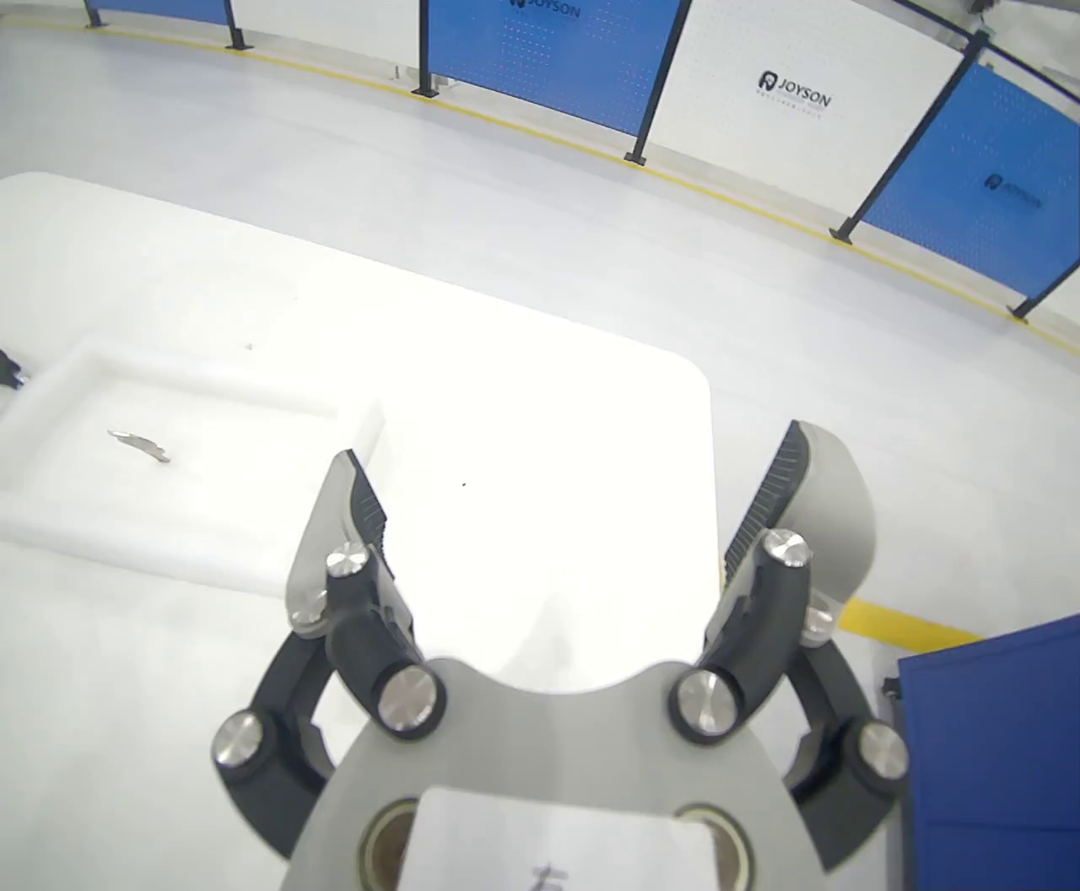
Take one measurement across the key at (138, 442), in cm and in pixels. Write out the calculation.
Physical span ≈ 4.6 cm
Edges: (114, 430), (169, 458)
Span in the image = sqrt((169 - 114)^2 + (458 - 430)^2) = 62 px
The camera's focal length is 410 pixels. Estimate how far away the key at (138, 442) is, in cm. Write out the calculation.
Distance = focal length * physical span / span in the image = 410 * 4.6 / 62 = 30.4 cm
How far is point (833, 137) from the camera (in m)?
2.285
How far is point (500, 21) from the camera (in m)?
2.272
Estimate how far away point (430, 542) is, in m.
0.320
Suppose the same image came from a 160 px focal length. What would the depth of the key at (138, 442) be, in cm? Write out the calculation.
Distance = focal length * physical span / span in the image = 160 * 4.6 / 62 = 11.9 cm
